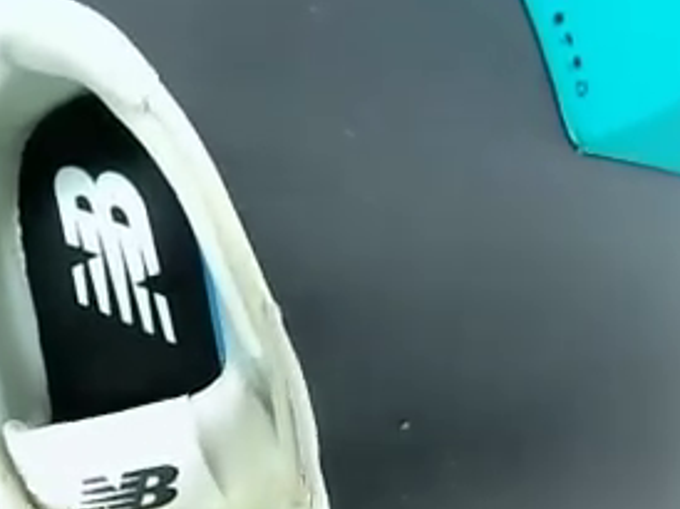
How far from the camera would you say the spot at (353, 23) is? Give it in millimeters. 240
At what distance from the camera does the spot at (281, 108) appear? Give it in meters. 0.219
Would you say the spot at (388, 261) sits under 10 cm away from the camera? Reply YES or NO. NO
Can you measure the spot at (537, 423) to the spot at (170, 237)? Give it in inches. 7.8
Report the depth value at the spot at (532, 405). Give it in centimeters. 24.2
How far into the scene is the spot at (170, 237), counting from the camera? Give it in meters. 0.149
